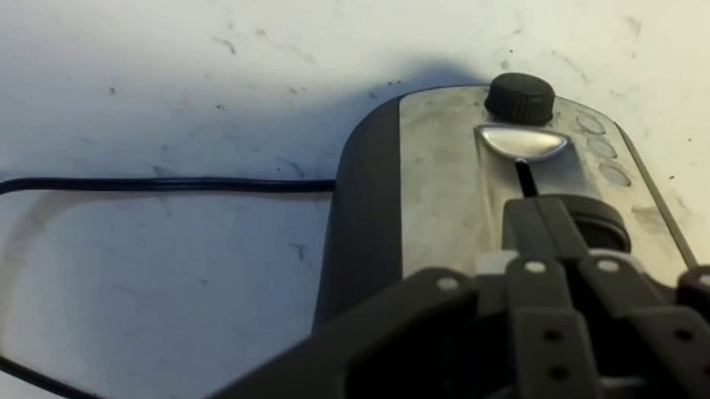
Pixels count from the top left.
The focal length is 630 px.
Question: The spot at pixel (348, 27) — depth? Answer in a sentence.
Answer: The z-distance from the camera to the spot at pixel (348, 27) is 28.7 centimetres.

Question: Report the depth value at the spot at pixel (612, 284). Answer in a sentence.
Answer: The distance from the camera to the spot at pixel (612, 284) is 11.8 centimetres.

Question: Checking: how far is the silver end panel at (444, 194) from my camera right now? Answer in a sentence.
Answer: The distance between the camera and the silver end panel at (444, 194) comes out to 20.7 centimetres.

Question: does the black knob at (521, 99) sit closer to the lens than the spot at pixel (123, 328) does
Answer yes or no.
Answer: yes

Question: please estimate depth for the spot at pixel (512, 235)
Answer in a sentence.
Answer: Measured from the camera, the spot at pixel (512, 235) is 14.7 centimetres away.

